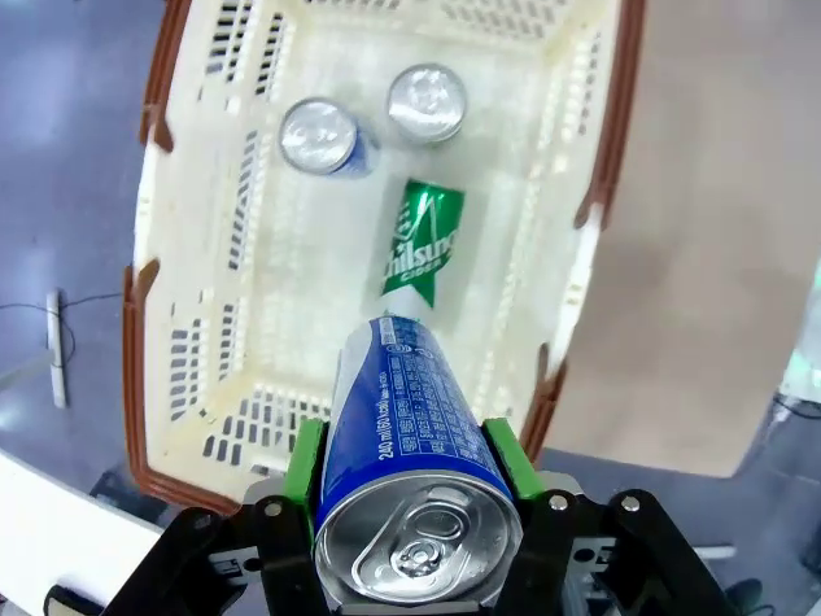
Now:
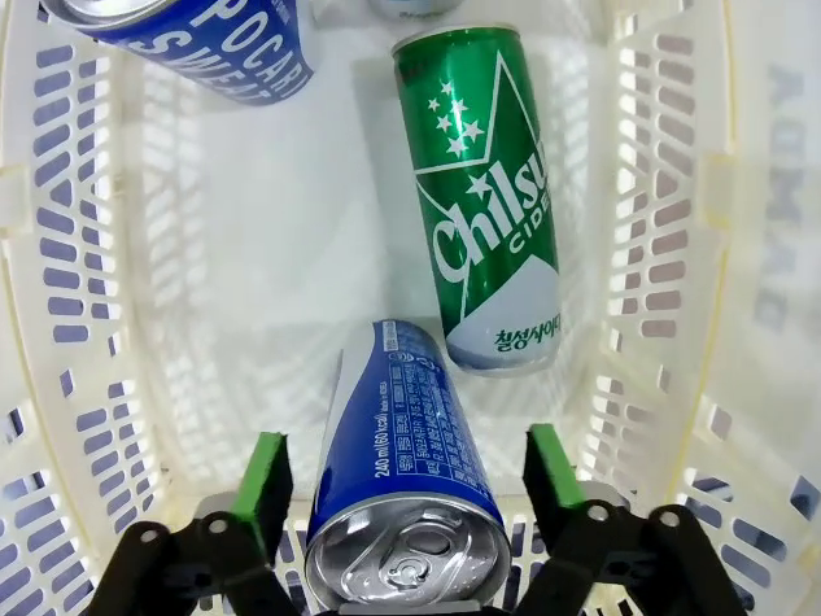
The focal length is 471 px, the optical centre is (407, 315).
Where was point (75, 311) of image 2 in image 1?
[236, 255]
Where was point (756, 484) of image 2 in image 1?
[510, 389]
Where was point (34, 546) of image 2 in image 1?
[192, 353]
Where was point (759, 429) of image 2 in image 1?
[514, 364]
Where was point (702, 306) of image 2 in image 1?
[514, 313]
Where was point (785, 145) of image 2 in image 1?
[541, 248]
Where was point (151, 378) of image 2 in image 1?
[255, 302]
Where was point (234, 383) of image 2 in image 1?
[299, 313]
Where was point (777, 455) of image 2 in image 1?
[515, 374]
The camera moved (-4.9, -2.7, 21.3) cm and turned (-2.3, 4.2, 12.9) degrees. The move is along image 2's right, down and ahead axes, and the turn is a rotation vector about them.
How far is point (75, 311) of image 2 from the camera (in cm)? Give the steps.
In image 1: (236, 255)
Lens distortion: too large to triangulate
Estimated depth ≈ 15.7 cm
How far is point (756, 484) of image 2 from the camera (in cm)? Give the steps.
In image 1: (510, 389)
Lens distortion: too large to triangulate
Estimated depth ≈ 10.6 cm
